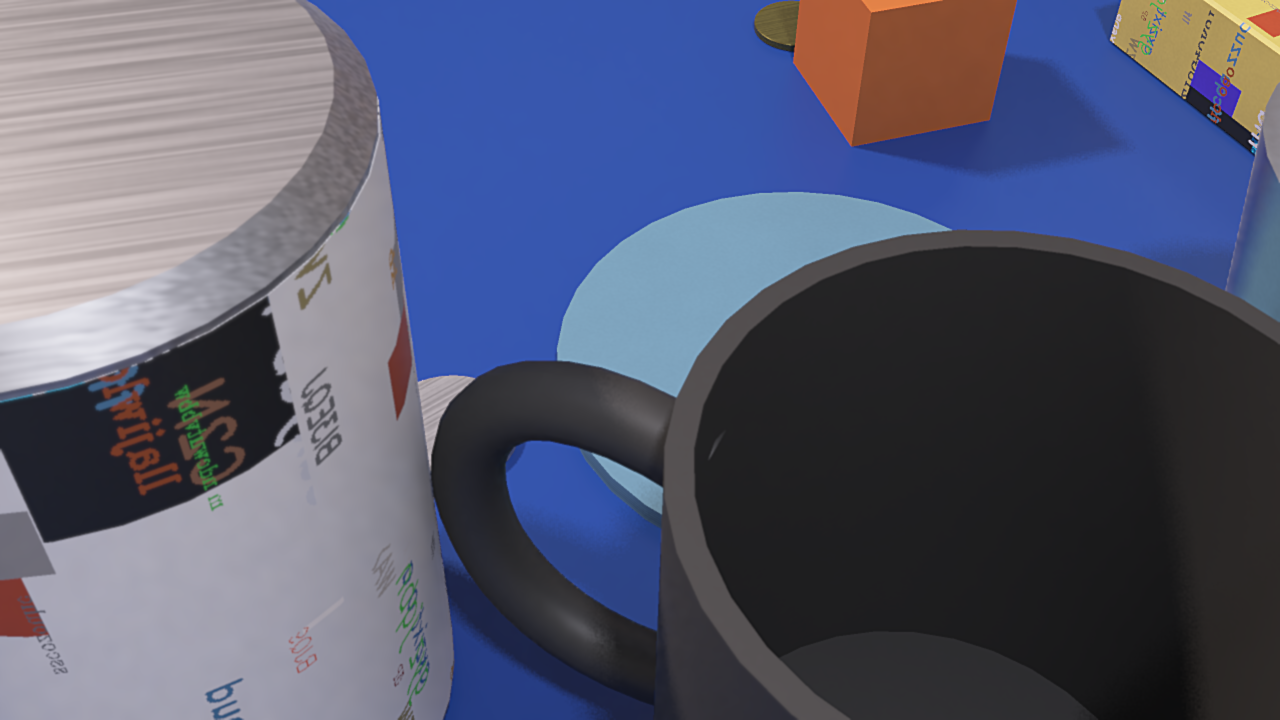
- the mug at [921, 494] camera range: 203 mm.
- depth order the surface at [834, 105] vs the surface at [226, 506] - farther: The surface at [834, 105].
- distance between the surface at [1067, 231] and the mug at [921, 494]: 121 mm.
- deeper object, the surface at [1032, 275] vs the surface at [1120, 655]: The surface at [1120, 655].
